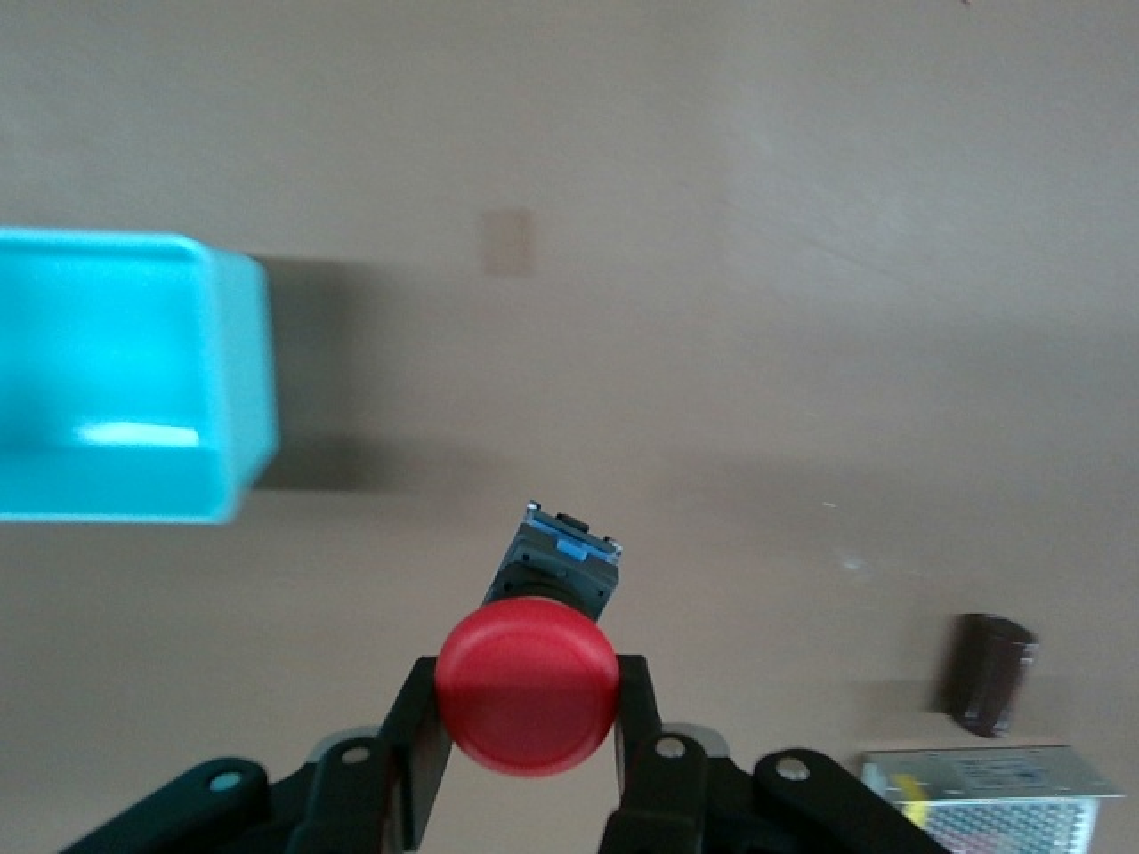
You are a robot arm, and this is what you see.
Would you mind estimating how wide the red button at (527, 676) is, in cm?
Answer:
Roughly 3.7 centimeters.
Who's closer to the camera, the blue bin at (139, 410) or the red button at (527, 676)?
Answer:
Should be the red button.
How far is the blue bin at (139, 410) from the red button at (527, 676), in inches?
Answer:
The distance is about 11.2 inches.
